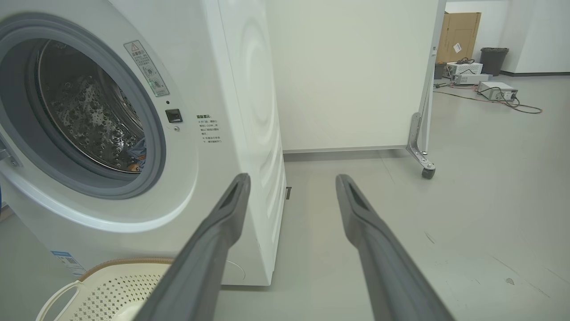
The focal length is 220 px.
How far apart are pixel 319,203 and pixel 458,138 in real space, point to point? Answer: 90.0 centimetres
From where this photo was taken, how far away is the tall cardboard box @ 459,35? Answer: 222.5 centimetres
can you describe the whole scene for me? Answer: a white front-loading washing machine stands on the left with its drum open to view, and a pale basket with holes sits on the floor in front of it. a large white board on a wheeled metal frame is behind, on a smooth grey floor. in the background on the right there's a brown box, a dark bin and some equipment with cables.
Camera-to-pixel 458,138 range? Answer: 113.6 centimetres
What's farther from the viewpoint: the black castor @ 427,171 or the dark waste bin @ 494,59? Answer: The dark waste bin
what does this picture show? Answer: a gripper's two grey fingers pointing into a room with a white washing machine, a light-coloured basket and a white board on wheels.
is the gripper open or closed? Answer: it's open
